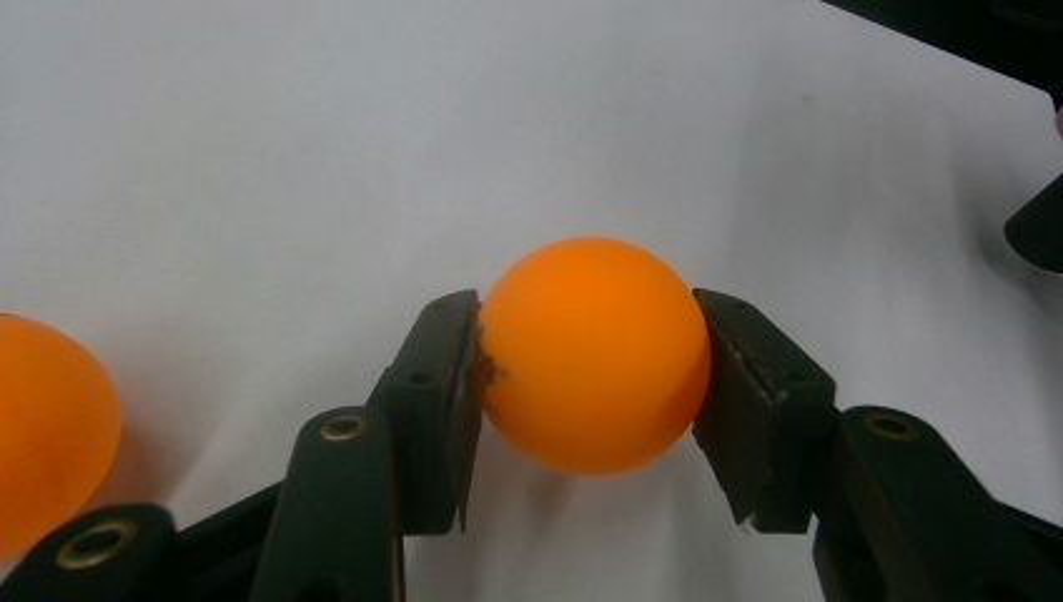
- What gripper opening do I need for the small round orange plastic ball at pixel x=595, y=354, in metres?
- 0.032 metres
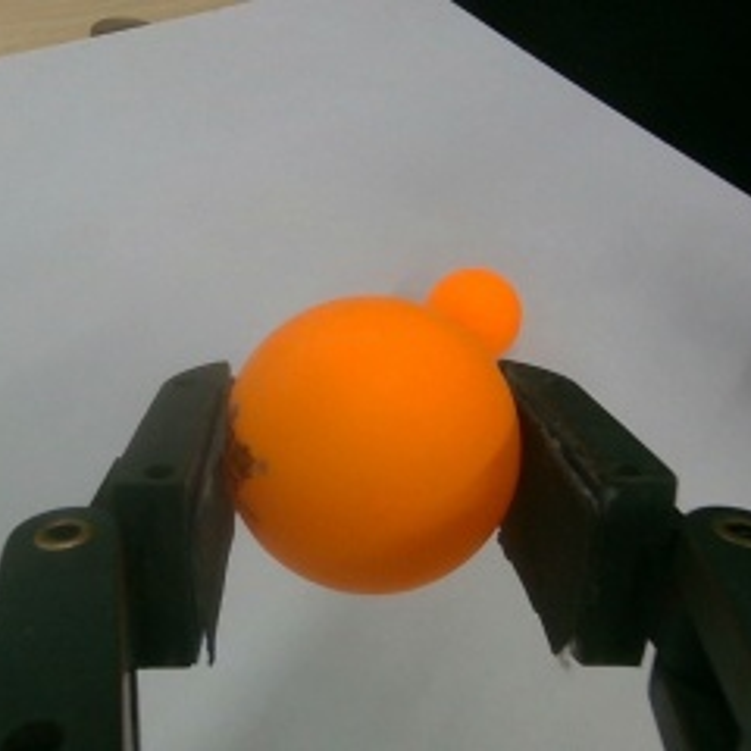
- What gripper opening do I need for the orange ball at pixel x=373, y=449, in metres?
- 0.033 metres
